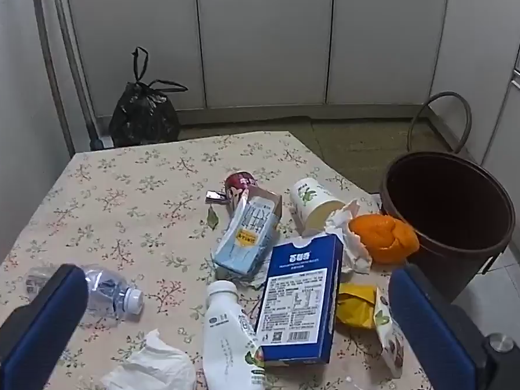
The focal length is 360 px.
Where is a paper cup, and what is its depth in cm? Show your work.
Pixel: (314, 202)
Edge pixels: (296, 220), (325, 188)
Span in pixels = √((325 − 296)² + (220 − 188)²) = 43 px
Real span ≈ 6.1 cm
Distance from the camera = focal length × real span ÷ span in pixels = 360 × 6.1 ÷ 43 = 51.1 cm
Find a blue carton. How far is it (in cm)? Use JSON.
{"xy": [298, 301], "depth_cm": 37.5}
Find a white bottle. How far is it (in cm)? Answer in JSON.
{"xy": [234, 367], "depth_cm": 33.0}
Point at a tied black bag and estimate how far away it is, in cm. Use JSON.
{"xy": [143, 115], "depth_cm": 97.5}
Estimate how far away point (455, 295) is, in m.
0.54
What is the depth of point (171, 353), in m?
0.34
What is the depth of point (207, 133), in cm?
119.6
